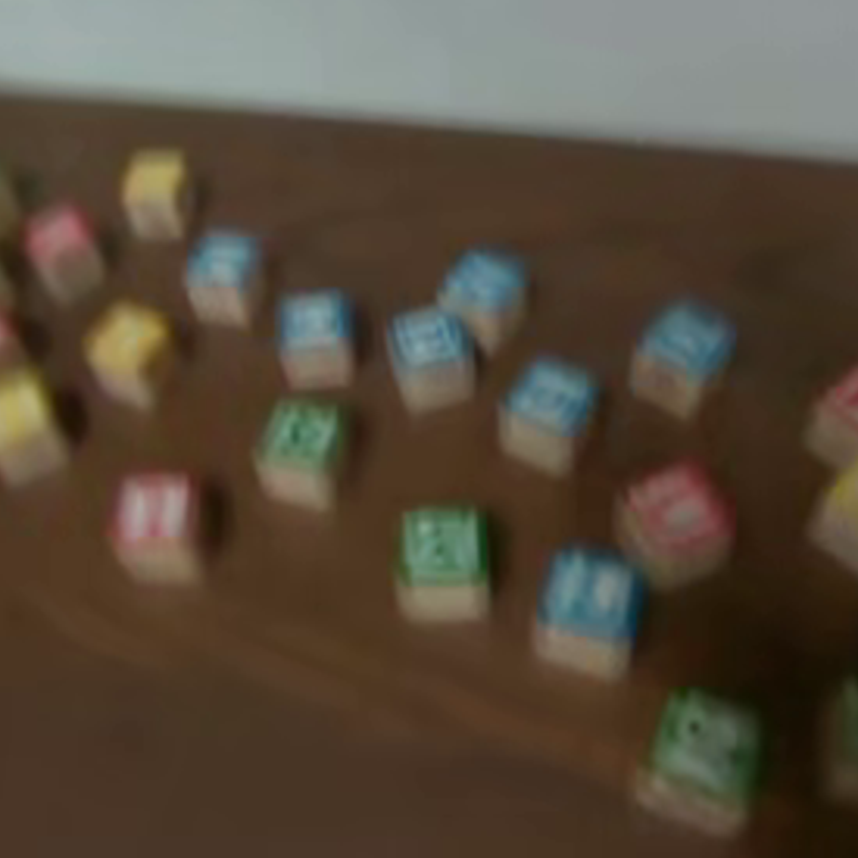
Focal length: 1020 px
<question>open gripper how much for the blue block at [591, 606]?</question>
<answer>3.4 cm</answer>
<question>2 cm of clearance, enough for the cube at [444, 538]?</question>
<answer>No</answer>
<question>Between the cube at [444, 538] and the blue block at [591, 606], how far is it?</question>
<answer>6.0 cm</answer>
